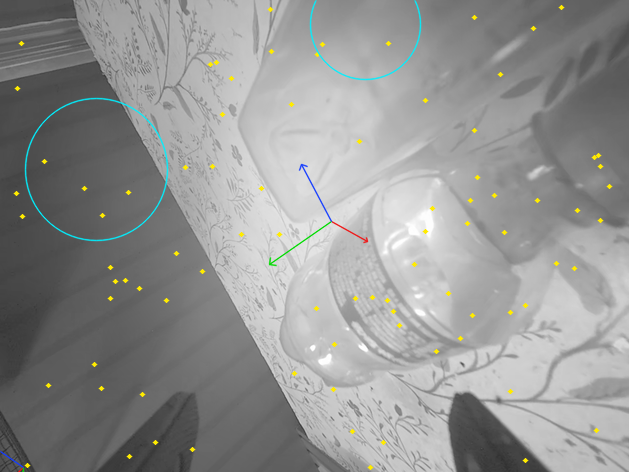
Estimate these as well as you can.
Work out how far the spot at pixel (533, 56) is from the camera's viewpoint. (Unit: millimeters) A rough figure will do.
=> It's 91 mm away.
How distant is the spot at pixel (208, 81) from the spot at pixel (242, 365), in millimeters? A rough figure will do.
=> That's roughly 473 mm.
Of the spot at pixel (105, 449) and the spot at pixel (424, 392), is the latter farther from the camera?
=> Nope
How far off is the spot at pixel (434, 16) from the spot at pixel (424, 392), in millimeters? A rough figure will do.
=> They're about 202 mm apart.
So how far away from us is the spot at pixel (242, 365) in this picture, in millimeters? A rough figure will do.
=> The camera is 598 mm from the spot at pixel (242, 365).
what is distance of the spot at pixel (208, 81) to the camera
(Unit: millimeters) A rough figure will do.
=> I'd estimate 254 mm.
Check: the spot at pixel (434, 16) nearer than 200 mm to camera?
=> Yep
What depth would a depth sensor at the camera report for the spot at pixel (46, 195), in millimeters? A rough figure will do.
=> Roughly 508 mm from the viewpoint.
